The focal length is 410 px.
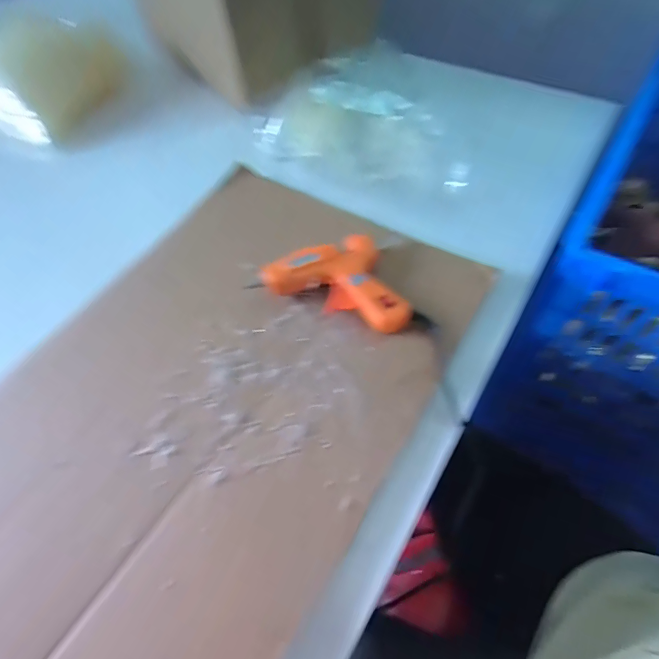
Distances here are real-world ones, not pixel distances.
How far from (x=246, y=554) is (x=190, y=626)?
0.054 metres

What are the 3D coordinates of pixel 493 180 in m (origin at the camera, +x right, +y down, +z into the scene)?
(0.333, -0.303, 0.840)

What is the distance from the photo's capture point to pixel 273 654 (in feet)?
0.890

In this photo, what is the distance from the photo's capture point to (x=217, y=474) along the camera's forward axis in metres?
0.326

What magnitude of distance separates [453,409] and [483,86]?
1.897ft

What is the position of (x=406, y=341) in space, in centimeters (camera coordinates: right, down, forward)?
(7.0, 1.1, 37.6)

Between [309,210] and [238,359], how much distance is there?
0.212 meters

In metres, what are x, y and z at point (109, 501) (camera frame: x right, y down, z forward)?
(-0.170, 0.133, 0.321)

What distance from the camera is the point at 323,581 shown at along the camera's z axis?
29.1 cm

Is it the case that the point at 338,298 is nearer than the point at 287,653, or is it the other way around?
the point at 287,653

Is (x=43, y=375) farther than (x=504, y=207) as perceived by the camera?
No

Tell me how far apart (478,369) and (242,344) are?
0.216 metres

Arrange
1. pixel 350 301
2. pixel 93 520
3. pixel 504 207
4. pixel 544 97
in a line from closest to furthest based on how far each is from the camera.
pixel 93 520, pixel 350 301, pixel 544 97, pixel 504 207

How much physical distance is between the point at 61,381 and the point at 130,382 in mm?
67

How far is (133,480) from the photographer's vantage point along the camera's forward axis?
32.7cm

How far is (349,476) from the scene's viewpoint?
0.317m

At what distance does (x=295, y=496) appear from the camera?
31.3 cm

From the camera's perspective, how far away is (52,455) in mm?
350

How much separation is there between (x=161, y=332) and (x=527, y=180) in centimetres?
77.3

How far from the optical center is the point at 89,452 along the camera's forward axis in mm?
345

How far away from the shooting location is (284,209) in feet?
1.664

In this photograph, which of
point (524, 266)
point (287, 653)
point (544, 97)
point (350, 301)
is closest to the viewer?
point (287, 653)

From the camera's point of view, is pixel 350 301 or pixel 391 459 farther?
pixel 350 301
